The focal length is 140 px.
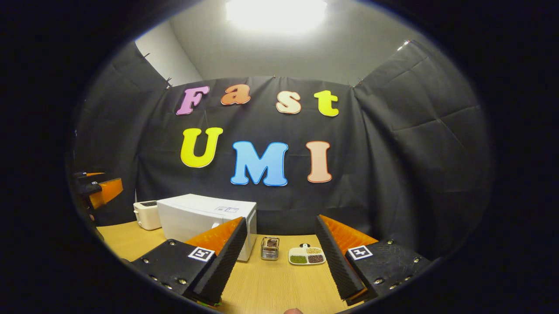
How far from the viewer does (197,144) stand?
85.1cm

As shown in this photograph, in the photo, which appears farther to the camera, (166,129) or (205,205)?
(166,129)

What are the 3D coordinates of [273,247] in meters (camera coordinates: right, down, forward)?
(-0.030, 0.406, 0.472)

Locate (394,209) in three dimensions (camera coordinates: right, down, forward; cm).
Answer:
(64.1, 31.6, 54.7)

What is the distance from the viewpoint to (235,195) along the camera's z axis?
815 mm

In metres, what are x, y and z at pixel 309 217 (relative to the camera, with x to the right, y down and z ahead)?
(0.183, 0.414, 0.803)

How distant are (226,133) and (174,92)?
32.89 inches

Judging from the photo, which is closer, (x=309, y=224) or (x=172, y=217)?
(x=172, y=217)

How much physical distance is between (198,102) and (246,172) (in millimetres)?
784

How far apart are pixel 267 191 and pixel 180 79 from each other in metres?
2.45

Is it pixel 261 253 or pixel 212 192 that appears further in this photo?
pixel 212 192

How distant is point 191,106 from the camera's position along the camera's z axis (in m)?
0.91

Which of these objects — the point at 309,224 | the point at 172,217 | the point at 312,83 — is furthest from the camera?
the point at 312,83

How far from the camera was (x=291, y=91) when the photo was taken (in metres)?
1.02

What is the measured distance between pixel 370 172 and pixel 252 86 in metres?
1.16

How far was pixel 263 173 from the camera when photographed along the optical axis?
859 mm

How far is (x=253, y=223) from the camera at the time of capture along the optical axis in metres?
0.62

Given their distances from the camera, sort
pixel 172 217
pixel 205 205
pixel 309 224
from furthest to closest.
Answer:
pixel 309 224, pixel 205 205, pixel 172 217

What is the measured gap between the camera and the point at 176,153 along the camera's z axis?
821mm

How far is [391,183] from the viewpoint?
607 mm

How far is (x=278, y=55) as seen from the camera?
62.18 inches

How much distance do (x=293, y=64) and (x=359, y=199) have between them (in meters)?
2.30

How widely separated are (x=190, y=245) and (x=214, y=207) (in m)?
0.54
